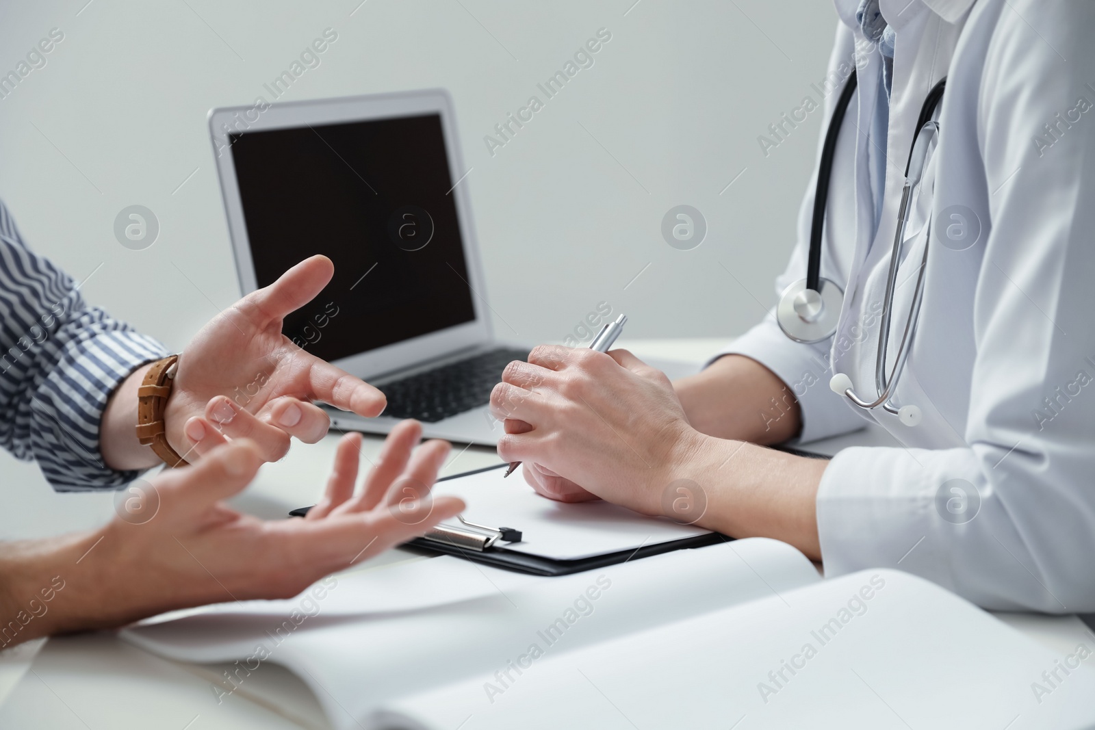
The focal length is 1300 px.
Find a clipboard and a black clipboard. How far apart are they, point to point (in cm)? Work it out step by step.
Clipboard: at (532, 529), depth ≈ 76.2 cm
Black clipboard: at (542, 562), depth ≈ 71.1 cm
Gap in the image plane ≈ 1.3 cm
Depth gap = 76.2 - 71.1 = 5.1 cm
Distance = √(gap in the image plane² + depth gap²) = √(1.3² + 5.1²) = 5.3 cm
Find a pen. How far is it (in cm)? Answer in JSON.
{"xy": [596, 347], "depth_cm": 86.7}
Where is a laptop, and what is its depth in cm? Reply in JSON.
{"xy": [374, 248], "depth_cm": 117.8}
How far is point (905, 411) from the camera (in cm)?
83.1
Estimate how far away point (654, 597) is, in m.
0.660
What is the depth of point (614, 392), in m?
0.824
